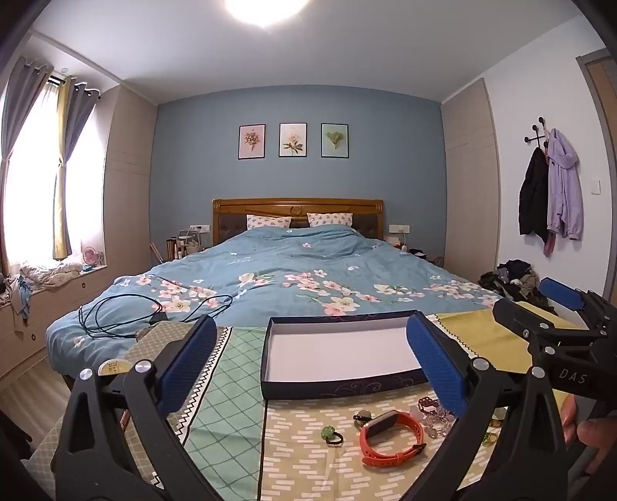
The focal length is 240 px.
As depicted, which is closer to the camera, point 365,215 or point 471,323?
point 471,323

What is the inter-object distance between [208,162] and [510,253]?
124.31 inches

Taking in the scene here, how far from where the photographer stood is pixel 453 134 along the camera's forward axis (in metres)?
2.181

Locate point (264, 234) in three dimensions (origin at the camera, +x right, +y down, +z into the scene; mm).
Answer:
(-414, -121, 2084)

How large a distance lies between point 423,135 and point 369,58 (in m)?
1.166

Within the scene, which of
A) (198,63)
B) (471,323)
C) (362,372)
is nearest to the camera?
(362,372)

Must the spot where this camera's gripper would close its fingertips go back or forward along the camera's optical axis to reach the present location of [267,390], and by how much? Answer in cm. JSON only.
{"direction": "forward", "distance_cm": 11.8}

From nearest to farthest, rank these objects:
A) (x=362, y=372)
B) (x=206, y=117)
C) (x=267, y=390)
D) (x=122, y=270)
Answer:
(x=267, y=390)
(x=362, y=372)
(x=122, y=270)
(x=206, y=117)

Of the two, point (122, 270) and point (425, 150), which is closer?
point (122, 270)

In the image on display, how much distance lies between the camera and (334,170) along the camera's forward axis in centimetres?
243.4

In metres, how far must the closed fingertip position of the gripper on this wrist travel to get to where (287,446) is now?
0.174

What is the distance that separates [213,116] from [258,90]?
614 millimetres

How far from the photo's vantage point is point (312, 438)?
19.0 cm

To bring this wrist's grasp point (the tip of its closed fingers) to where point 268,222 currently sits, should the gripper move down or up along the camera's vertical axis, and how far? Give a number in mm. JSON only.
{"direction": "up", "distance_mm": 283}

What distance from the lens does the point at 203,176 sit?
94.77 inches

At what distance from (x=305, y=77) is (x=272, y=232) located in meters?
1.752

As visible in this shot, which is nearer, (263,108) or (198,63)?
(198,63)

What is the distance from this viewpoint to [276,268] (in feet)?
3.412

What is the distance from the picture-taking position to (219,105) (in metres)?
2.280

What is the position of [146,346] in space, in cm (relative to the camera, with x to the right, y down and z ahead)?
(-29.0, 17.3, 31.9)

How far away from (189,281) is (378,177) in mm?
2155

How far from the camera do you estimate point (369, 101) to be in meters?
2.317

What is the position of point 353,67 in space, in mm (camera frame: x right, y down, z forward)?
(429, -1822, 1848)

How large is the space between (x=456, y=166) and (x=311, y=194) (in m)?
1.714

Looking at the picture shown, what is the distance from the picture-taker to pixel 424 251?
259.6cm

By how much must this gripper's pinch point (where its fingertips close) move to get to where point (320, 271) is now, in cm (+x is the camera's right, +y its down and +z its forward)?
(4.6, 7.4, 99.5)

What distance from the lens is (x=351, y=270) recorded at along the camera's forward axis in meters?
1.293
